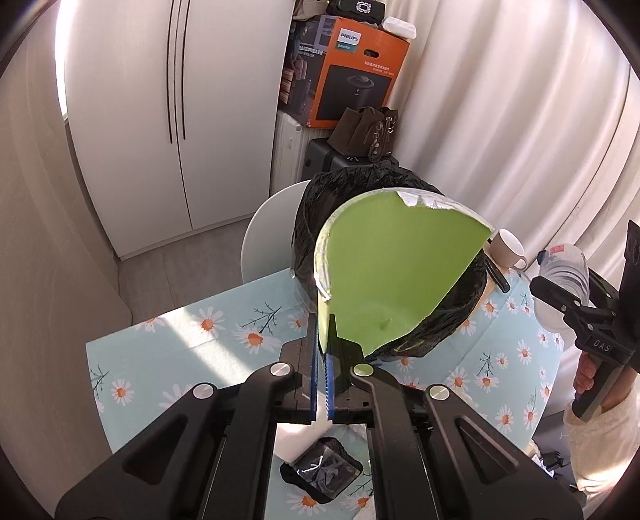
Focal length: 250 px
the surface at <289, 127> / the surface at <245, 200> distance (cm) = 52.7
the surface at <218, 381> observed depth (cm) = 28.4
nearer of the surface at <415, 73> and the surface at <245, 200> = surface at <415, 73>
the surface at <195, 140> z distance from camera (cm) = 94.1
far object the surface at <289, 127> vs the surface at <238, 176> = surface at <238, 176>
depth at the surface at <225, 107> (cm) = 90.4
true distance the surface at <415, 73> to the surface at <225, 107> (cm) = 89.6
